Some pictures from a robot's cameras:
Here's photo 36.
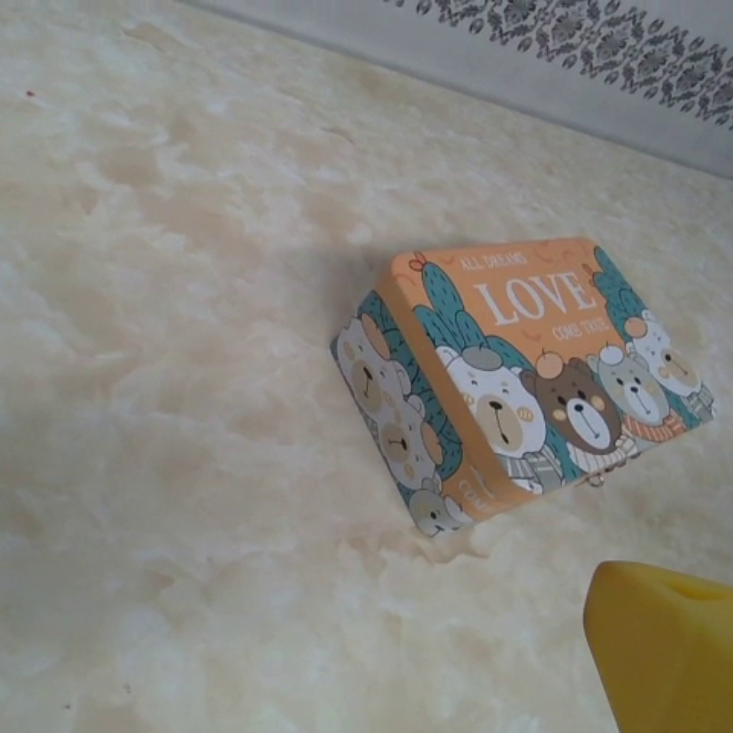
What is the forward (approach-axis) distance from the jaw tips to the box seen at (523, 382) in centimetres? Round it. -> 18
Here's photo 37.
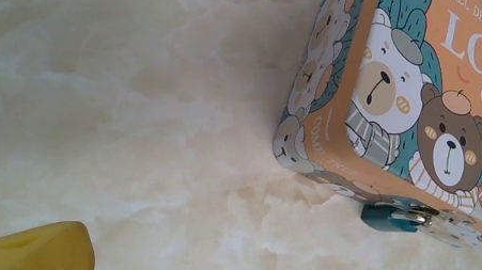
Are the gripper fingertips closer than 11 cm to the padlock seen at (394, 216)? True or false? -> False.
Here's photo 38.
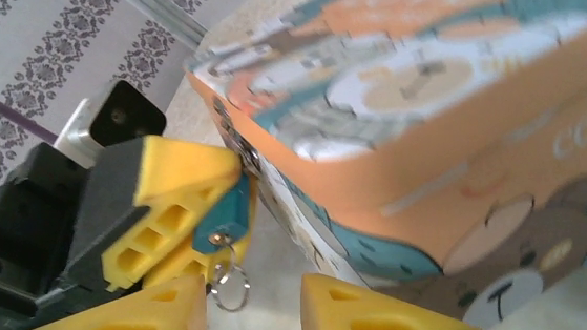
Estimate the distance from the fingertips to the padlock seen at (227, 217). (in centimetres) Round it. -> 5
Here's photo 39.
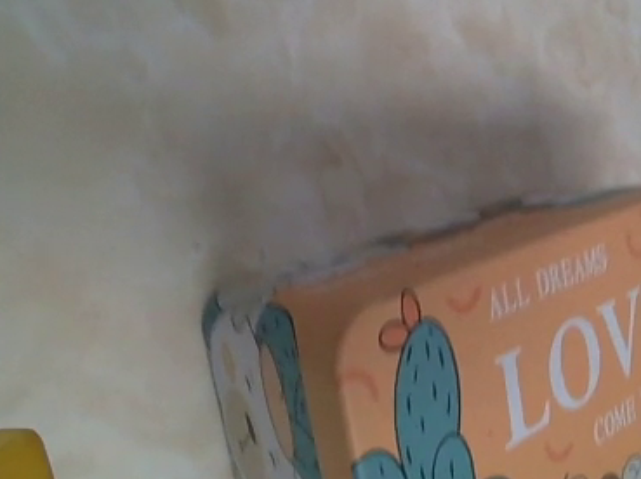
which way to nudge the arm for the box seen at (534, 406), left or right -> right
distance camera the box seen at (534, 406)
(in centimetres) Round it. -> 18
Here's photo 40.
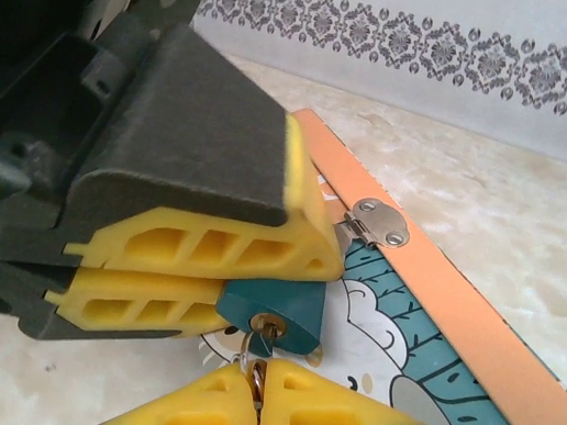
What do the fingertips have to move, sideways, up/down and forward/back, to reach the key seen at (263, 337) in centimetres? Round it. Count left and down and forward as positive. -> (0, -1, 1)
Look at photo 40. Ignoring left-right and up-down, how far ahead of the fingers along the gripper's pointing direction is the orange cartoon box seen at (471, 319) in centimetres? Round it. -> 2
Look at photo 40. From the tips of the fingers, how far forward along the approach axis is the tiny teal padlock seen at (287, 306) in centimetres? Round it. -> 1
